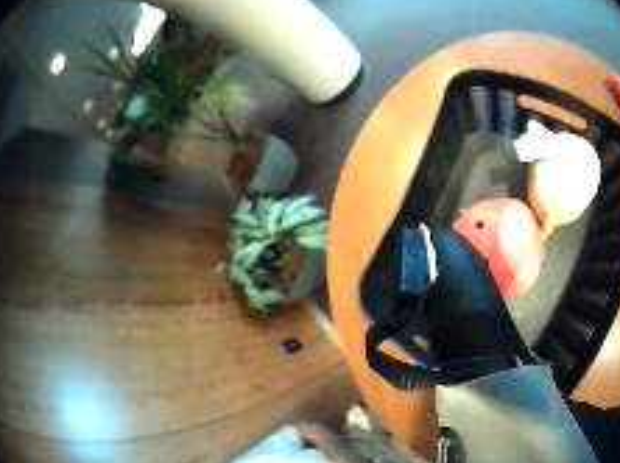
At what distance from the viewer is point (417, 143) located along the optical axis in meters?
0.401

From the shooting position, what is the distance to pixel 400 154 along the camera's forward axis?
42.2 cm

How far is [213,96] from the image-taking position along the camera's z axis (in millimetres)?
1041

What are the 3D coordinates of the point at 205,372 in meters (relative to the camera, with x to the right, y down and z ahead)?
(-0.378, 0.542, 0.672)

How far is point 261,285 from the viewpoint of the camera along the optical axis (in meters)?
1.076

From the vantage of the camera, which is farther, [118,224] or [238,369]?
[118,224]

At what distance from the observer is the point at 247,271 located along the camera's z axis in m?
1.007

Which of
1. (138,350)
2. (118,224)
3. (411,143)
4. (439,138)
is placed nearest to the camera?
(439,138)

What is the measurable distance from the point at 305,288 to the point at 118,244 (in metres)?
1.150

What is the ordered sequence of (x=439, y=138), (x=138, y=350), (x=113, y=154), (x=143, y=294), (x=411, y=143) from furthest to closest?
(x=113, y=154)
(x=143, y=294)
(x=138, y=350)
(x=411, y=143)
(x=439, y=138)

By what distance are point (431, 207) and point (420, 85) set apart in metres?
0.310

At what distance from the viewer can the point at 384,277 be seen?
1.024 feet

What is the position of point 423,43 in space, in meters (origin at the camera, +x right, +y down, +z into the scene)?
(0.845, -1.309, 1.095)

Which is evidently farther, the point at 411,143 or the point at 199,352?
the point at 199,352

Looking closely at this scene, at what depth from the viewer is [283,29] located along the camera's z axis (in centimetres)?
90.8

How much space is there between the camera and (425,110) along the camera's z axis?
15.39 inches

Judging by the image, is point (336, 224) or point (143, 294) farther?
point (143, 294)

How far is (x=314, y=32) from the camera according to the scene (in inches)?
39.28

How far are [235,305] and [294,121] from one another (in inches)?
60.23

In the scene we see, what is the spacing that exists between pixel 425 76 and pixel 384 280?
0.463m

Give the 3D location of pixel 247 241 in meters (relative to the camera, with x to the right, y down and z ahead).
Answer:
(-0.330, 0.054, 1.118)

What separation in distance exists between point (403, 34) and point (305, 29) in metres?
0.831

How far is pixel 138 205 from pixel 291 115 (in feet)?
4.915
